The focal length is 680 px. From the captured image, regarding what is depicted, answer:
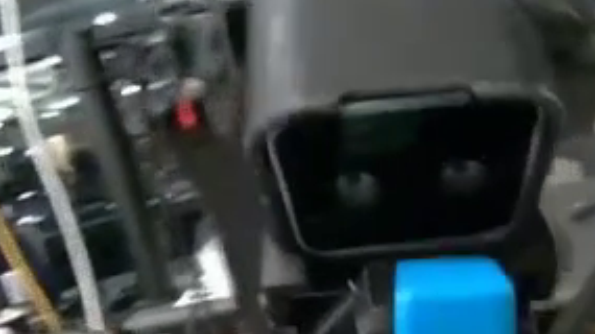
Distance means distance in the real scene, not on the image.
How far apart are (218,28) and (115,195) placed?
882mm

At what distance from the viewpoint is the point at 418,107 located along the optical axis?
4.09 inches

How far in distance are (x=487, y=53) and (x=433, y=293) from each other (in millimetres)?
39

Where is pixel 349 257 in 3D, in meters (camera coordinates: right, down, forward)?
(0.010, 0.017, 0.126)

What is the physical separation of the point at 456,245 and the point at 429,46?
1.58 inches

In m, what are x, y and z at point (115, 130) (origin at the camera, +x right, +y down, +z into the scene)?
(-0.262, -0.050, 1.042)

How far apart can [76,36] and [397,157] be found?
98.4 cm

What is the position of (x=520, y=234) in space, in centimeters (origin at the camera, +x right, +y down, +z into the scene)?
(4.3, 1.3, 12.6)

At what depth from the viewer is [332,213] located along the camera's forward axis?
12.3cm

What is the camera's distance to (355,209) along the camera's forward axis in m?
0.123

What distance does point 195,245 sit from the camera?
42.44 inches

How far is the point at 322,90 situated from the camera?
105 millimetres

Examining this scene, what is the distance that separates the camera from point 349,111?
0.105 m

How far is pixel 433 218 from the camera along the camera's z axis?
0.126 meters

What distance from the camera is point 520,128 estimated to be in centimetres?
11.0

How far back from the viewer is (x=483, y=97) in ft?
0.334

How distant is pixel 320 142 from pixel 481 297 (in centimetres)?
3.8
